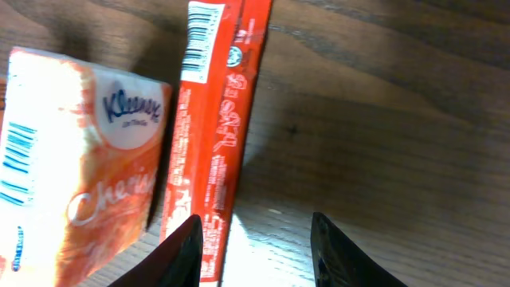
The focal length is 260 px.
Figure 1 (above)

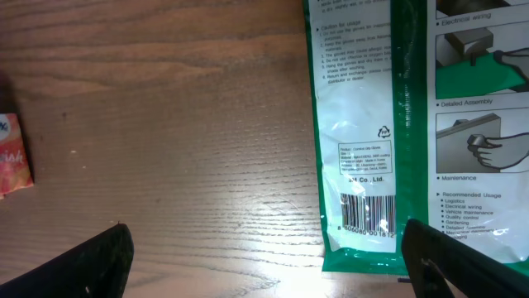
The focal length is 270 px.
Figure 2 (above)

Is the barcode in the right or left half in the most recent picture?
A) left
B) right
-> B
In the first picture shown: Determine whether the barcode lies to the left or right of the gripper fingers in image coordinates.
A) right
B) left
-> B
